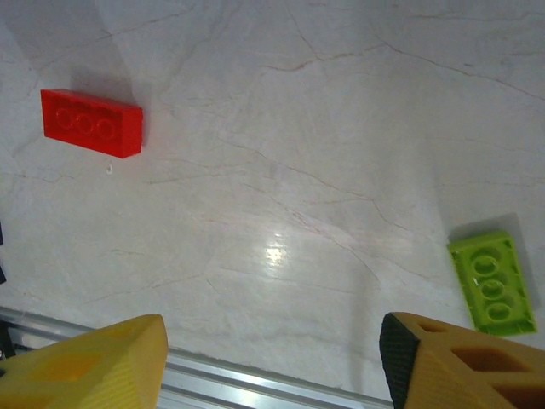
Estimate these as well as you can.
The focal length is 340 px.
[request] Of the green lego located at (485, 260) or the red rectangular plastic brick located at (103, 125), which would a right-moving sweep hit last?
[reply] the green lego
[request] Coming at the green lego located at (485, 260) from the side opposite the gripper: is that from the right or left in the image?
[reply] right
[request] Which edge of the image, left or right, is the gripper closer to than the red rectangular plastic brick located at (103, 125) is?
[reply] right
